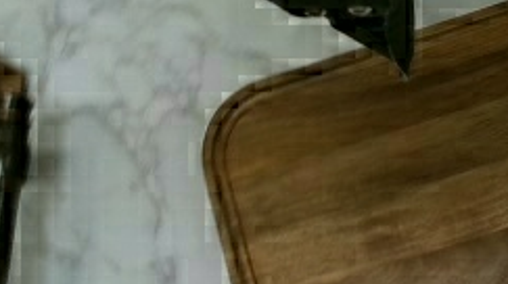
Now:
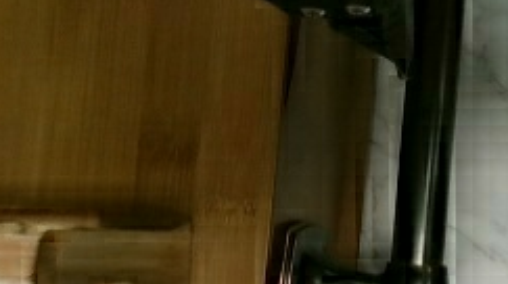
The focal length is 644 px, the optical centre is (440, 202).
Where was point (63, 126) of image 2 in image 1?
out of view
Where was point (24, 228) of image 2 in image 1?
out of view
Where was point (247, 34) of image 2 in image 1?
out of view
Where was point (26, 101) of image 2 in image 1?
out of view
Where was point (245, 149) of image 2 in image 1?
out of view
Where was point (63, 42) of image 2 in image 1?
out of view
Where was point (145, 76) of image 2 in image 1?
out of view
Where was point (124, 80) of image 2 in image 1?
out of view
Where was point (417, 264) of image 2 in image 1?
out of view
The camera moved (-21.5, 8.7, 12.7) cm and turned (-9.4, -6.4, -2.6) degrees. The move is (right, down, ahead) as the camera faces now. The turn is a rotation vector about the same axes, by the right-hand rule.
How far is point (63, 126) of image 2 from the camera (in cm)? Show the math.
Match in image 1: out of view, so can't triangulate
Depth by eye ≈ 22.3 cm
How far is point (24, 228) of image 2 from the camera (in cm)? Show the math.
Match in image 1: out of view, so can't triangulate
Depth by eye ≈ 17.3 cm
